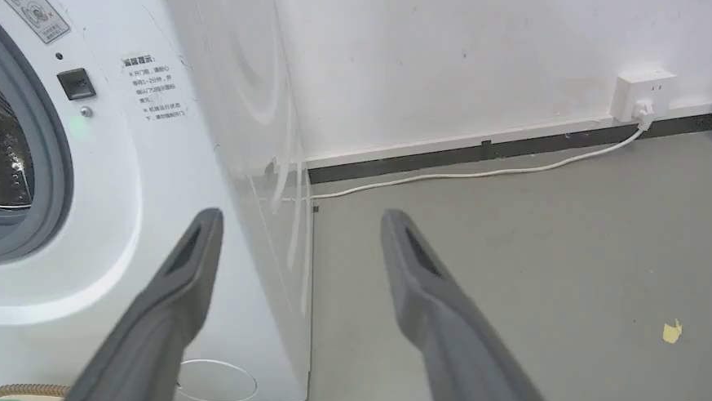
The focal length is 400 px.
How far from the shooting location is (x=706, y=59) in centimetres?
85.8

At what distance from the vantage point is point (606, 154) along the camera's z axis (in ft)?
3.000

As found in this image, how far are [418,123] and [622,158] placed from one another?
41.8 centimetres

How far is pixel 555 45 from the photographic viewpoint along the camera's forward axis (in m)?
0.807

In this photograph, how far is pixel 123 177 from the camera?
1.036 feet

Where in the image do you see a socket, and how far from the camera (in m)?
(642, 91), 0.856 m

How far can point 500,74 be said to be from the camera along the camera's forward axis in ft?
2.722

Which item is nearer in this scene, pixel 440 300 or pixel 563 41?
pixel 440 300

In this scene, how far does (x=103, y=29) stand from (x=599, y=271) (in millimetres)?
740

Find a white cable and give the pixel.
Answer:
[473, 175]

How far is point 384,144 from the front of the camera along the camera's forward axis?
0.904 metres

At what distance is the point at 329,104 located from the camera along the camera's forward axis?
837 mm

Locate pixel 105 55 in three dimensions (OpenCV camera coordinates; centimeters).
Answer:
(-16.5, -9.7, 24.0)

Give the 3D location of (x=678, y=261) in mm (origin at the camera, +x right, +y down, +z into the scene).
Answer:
(495, 95, 689)

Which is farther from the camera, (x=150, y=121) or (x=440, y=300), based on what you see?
(x=150, y=121)

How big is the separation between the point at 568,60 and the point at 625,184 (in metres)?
0.258

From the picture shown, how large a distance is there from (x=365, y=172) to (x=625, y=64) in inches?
21.39

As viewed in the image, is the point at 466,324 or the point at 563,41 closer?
the point at 466,324

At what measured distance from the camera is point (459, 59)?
0.804 metres
